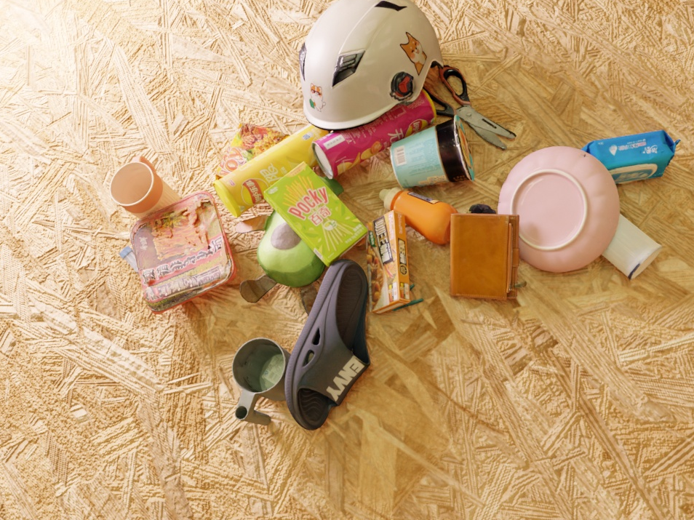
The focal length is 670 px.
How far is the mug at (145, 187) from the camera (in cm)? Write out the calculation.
Edges: (123, 165), (161, 209)
Actual size across the view: about 10.3 cm
Size in pixels = sqrt((161 - 123)^2 + (209 - 165)^2) = 58 px
Depth = focal length * actual size / size in pixels = 670 * 10.3 / 58 = 119.0 cm
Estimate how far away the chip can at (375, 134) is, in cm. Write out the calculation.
Edges: (318, 163), (434, 102)
Actual size across the view: about 22.1 cm
Size in pixels = sqrt((434 - 318)^2 + (163 - 102)^2) = 131 px
Depth = focal length * actual size / size in pixels = 670 * 22.1 / 131 = 113.0 cm
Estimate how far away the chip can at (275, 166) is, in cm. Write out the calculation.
Edges: (219, 198), (327, 131)
Actual size across the view: about 21.8 cm
Size in pixels = sqrt((327 - 219)^2 + (198 - 131)^2) = 127 px
Depth = focal length * actual size / size in pixels = 670 * 21.8 / 127 = 115.0 cm
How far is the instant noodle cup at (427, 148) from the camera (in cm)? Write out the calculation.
Edges: (392, 168), (468, 147)
Actual size across the view: about 13.1 cm
Size in pixels = sqrt((468 - 392)^2 + (168 - 147)^2) = 79 px
Depth = focal length * actual size / size in pixels = 670 * 13.1 / 79 = 111.1 cm
